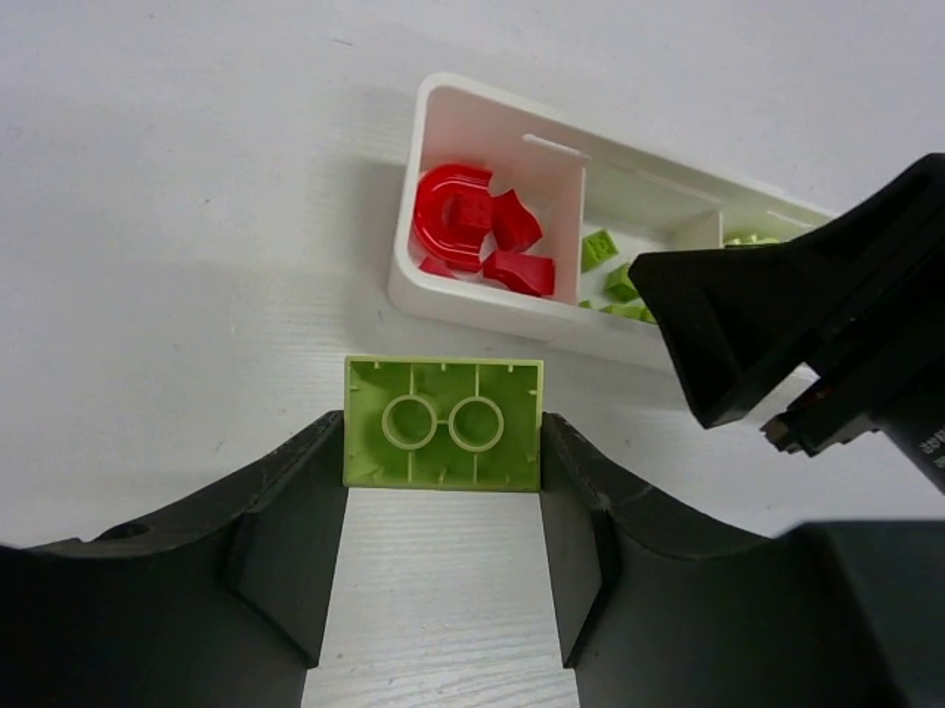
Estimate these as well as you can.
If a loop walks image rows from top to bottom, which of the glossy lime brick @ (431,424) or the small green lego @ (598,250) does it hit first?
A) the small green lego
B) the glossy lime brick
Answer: A
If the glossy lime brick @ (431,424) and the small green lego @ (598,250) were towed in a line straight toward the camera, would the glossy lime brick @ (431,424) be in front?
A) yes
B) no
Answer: A
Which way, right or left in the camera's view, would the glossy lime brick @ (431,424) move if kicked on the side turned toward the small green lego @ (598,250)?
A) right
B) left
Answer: B
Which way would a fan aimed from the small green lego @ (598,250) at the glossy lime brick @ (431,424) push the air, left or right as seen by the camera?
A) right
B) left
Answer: B
